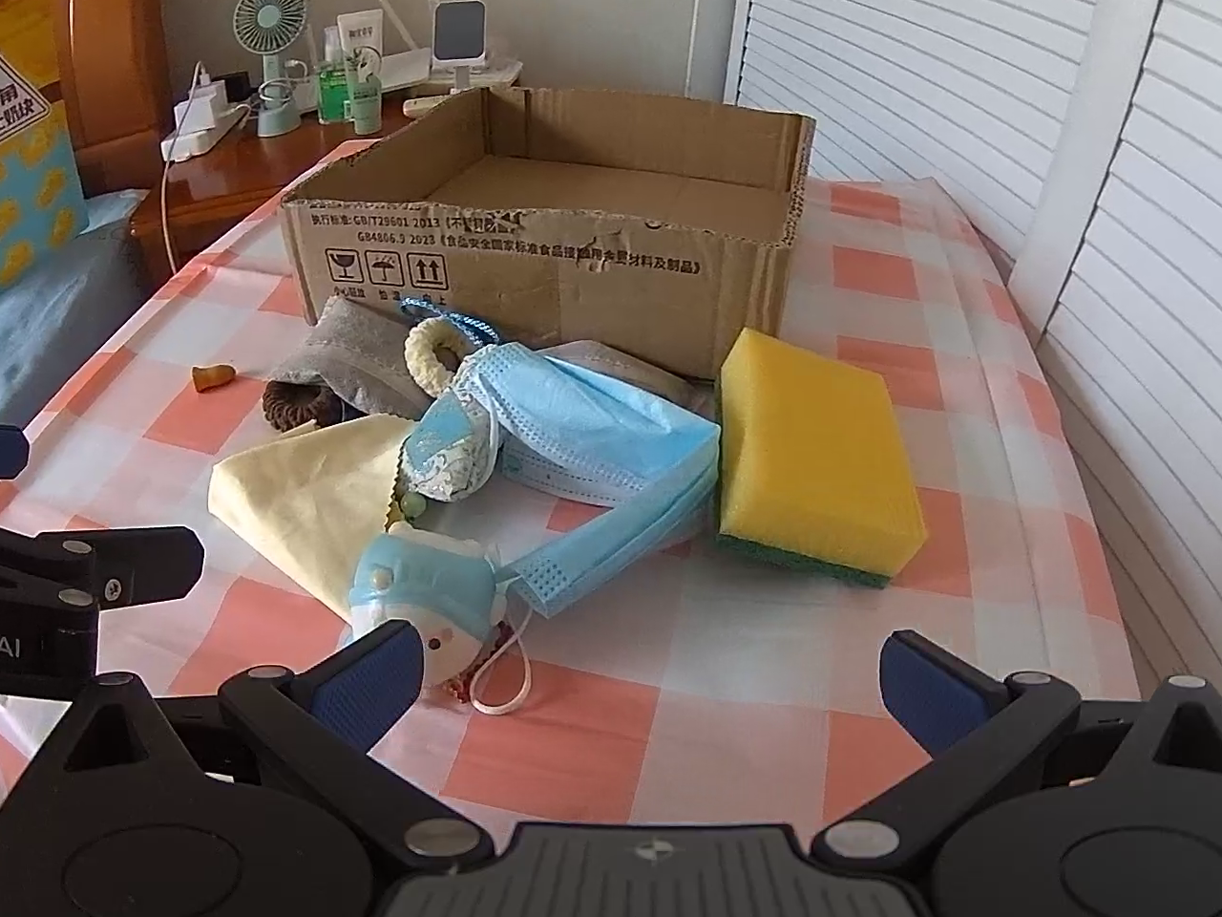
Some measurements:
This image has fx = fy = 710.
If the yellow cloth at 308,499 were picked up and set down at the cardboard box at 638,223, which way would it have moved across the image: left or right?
right
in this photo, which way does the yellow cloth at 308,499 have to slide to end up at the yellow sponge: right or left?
right
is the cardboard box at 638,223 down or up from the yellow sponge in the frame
up
